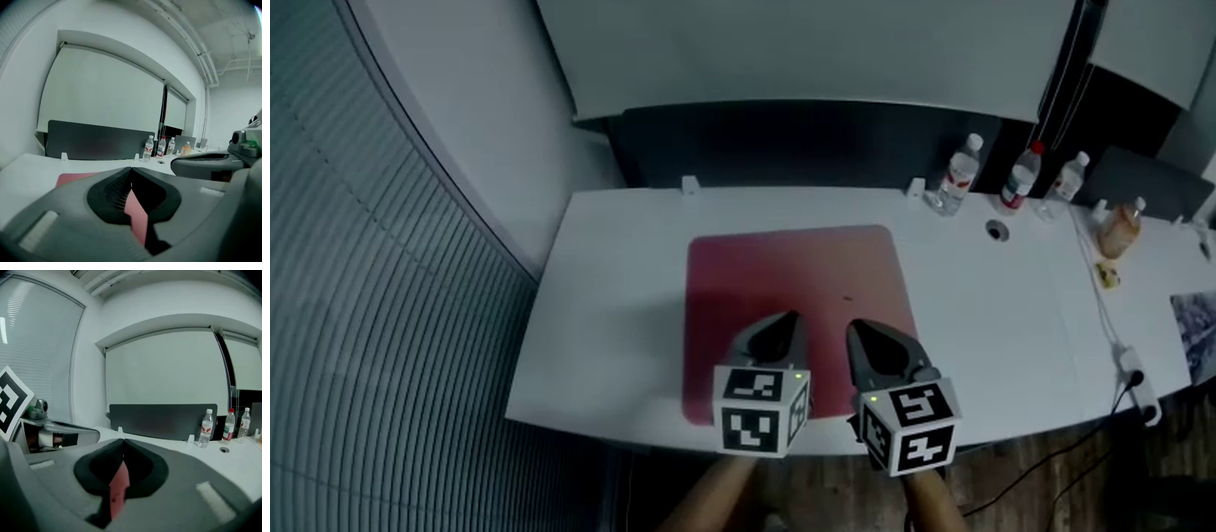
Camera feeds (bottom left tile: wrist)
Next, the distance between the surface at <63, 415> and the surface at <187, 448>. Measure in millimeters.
It comes to 924 mm.

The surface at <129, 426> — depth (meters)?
The depth is 0.601 m.

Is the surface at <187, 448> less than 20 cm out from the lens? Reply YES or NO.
NO

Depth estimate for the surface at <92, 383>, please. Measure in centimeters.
Estimated at 78.2 cm.

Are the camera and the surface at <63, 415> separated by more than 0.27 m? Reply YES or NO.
YES

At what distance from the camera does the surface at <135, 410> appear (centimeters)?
56.6 cm from the camera.

